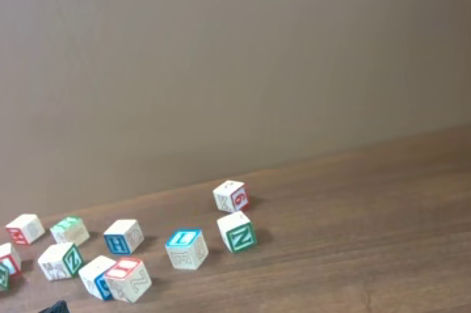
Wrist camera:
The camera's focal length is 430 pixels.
Q1. To be horizontally centred in the wrist-camera photo, does the airplane cube at [122, 235] need to move right or left?
A: right
B: left
A1. A

Q2. Is the width of the airplane cube at [122, 235] greater than 1 in?
A: Yes
B: No
A2. A

